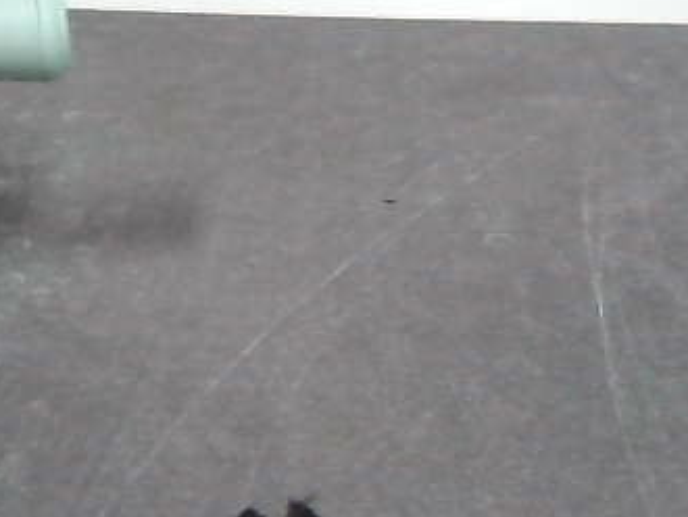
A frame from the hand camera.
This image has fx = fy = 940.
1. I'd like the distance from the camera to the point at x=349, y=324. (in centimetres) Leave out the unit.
36.7
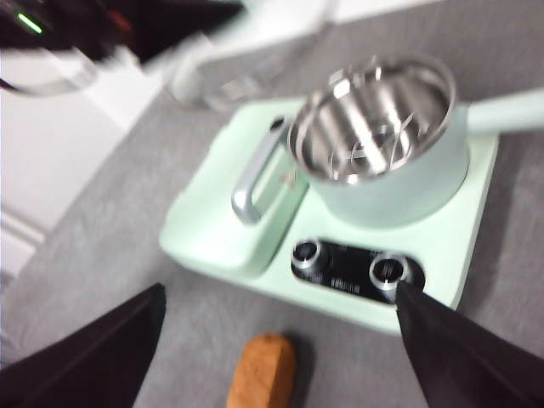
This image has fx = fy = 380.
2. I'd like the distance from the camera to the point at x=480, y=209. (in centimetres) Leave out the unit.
34.8
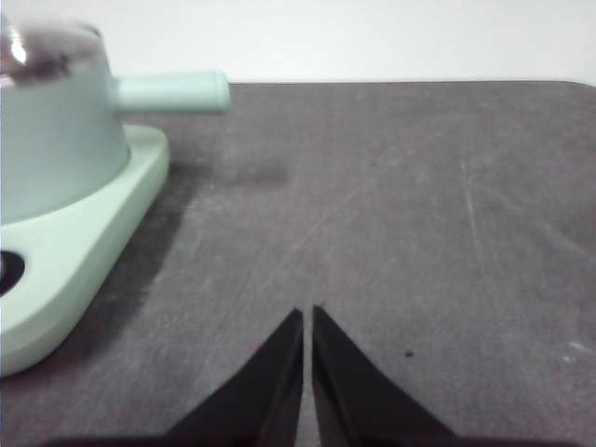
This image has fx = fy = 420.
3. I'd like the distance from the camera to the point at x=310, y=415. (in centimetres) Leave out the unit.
21.8
